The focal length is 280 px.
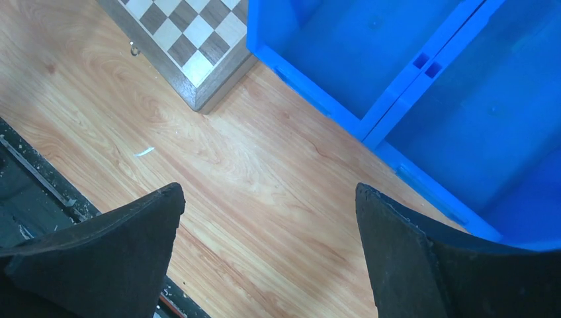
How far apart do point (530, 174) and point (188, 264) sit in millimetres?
392

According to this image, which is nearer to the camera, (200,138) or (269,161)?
(269,161)

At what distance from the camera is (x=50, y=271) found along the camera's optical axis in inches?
2.53

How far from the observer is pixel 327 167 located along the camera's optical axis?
32.6cm

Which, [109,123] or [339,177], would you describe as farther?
[109,123]

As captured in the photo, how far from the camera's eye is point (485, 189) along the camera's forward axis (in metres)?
0.285

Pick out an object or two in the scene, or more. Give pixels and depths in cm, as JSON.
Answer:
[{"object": "blue bin", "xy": [370, 53], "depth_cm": 31.4}]

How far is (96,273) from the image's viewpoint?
0.263ft

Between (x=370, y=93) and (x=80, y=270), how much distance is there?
0.303 metres

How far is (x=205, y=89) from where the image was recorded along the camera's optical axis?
336 mm

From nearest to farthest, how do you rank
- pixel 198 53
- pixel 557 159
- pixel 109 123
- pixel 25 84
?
pixel 557 159, pixel 198 53, pixel 109 123, pixel 25 84

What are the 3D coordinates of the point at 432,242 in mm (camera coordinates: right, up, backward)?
(40, -22, -73)

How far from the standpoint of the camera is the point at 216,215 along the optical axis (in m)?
0.357

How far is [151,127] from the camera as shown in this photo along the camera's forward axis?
382mm

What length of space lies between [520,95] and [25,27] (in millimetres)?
670

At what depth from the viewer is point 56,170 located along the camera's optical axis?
1.388 feet

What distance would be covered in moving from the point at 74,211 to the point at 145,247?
403 millimetres

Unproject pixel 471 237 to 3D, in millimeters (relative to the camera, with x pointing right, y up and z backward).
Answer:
(55, -23, -80)
